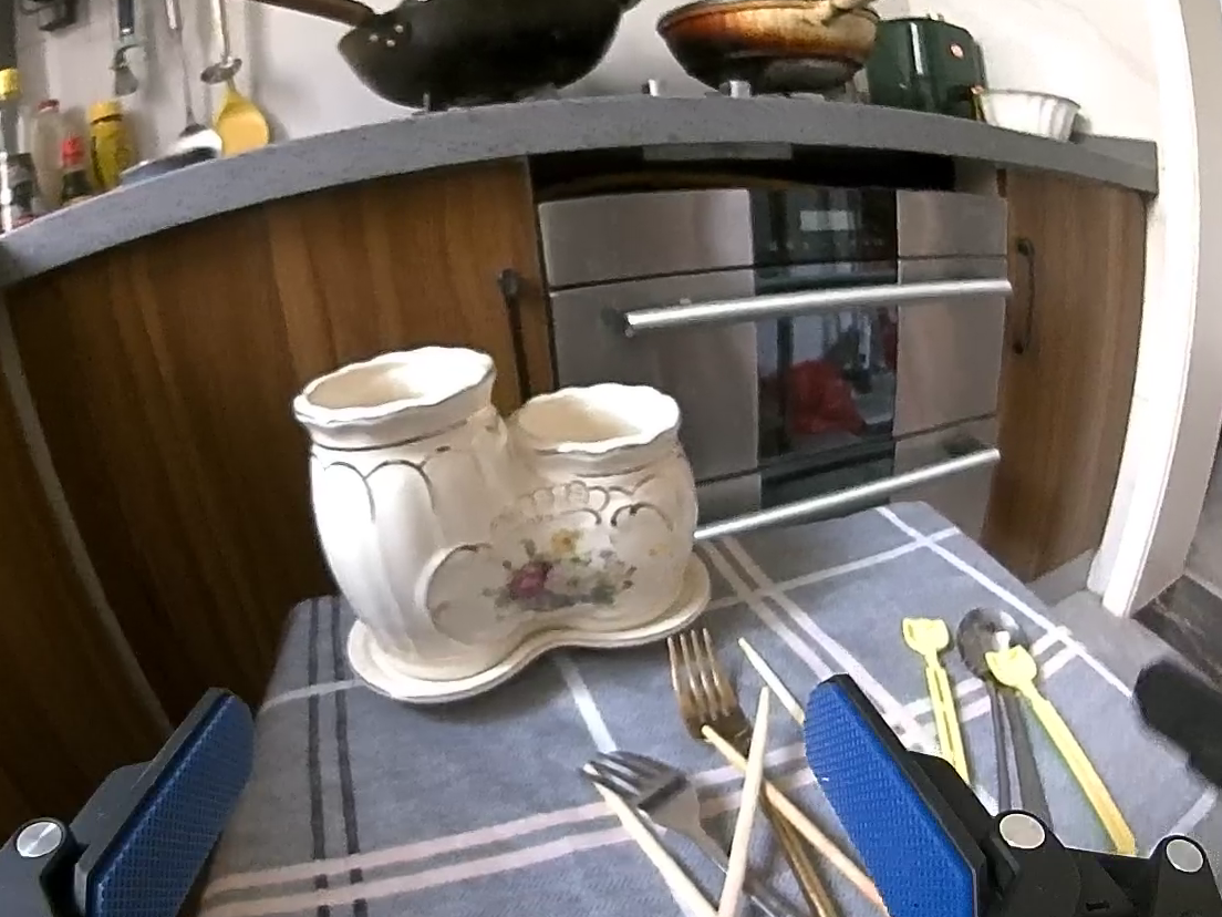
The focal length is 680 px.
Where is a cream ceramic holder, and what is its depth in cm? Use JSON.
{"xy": [497, 501], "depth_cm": 27.7}
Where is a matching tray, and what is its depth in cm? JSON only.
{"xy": [530, 656], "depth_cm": 31.6}
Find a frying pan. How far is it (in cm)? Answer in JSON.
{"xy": [768, 30], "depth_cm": 67.0}
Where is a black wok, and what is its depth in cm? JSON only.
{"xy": [497, 30], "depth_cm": 61.1}
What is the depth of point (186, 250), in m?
0.475
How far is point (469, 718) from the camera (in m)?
0.313
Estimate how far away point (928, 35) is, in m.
0.867
